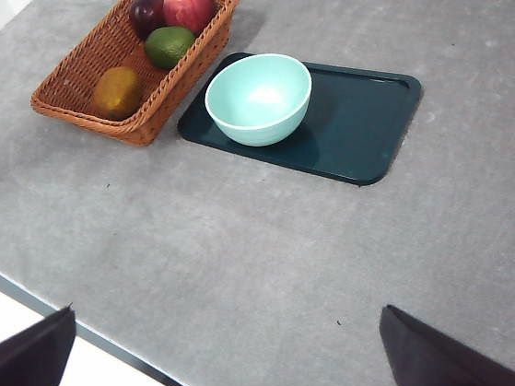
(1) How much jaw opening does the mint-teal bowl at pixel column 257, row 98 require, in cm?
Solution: Roughly 11.7 cm.
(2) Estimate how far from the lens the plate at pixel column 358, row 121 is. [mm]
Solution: The camera is 477 mm from the plate at pixel column 358, row 121.
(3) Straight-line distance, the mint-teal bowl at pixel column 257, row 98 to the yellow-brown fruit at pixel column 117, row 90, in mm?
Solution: ~182 mm
